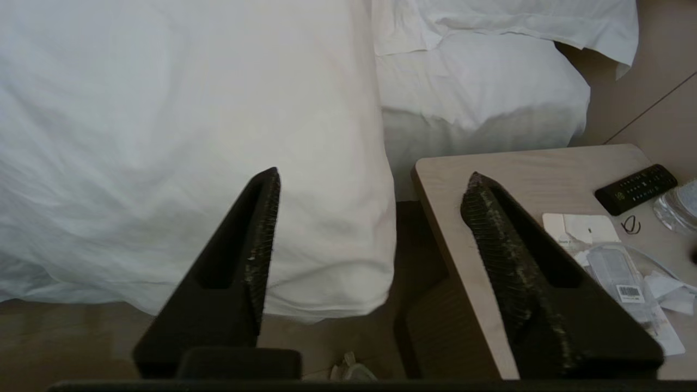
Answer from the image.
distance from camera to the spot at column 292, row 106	31.5 cm
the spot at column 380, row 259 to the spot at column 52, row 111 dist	32.0 cm
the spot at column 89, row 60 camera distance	29.8 cm
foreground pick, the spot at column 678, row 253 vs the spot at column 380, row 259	The spot at column 380, row 259
